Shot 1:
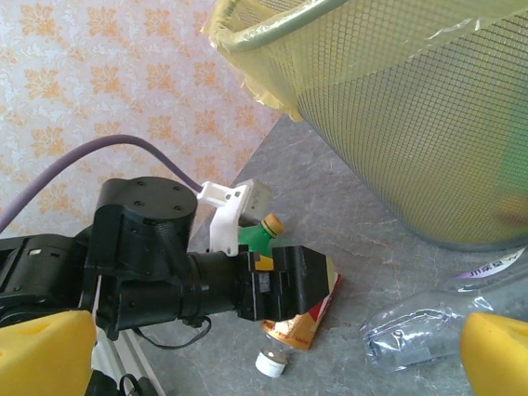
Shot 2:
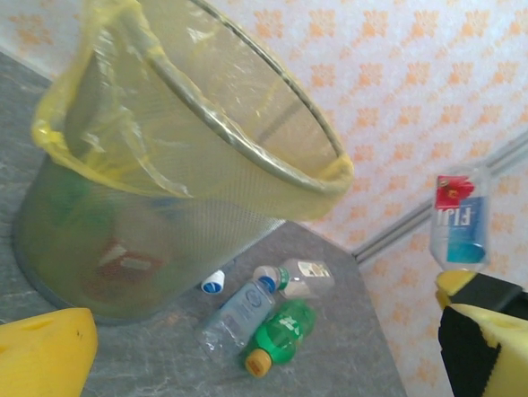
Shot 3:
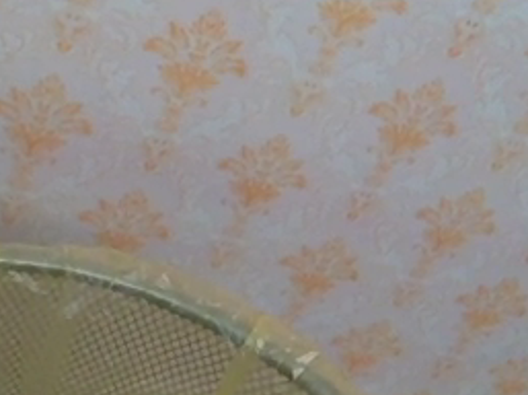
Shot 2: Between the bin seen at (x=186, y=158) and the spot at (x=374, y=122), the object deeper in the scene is the spot at (x=374, y=122).
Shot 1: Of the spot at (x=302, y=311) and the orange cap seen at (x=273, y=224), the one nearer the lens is the spot at (x=302, y=311).
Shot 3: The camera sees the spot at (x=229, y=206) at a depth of 20.4 in.
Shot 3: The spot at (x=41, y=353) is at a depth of 11.1 in.
